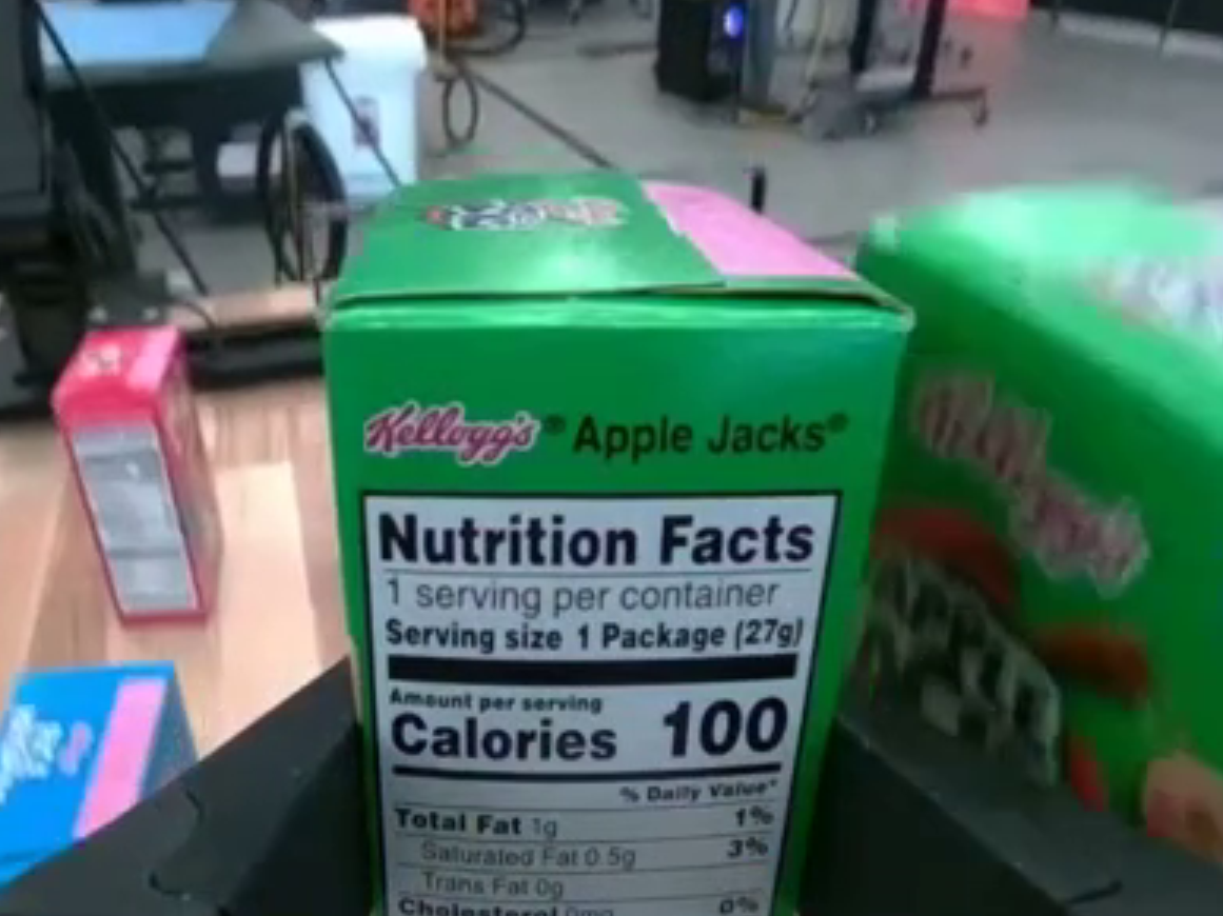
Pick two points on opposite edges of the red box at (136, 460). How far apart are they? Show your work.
True size ≈ 13.7 cm
Edges: (108, 329), (170, 617)
Size in pixels = √((170 − 108)² + (617 − 329)²) = 295 px
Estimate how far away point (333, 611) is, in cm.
49.7
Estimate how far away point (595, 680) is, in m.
0.085
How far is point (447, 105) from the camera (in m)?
3.980
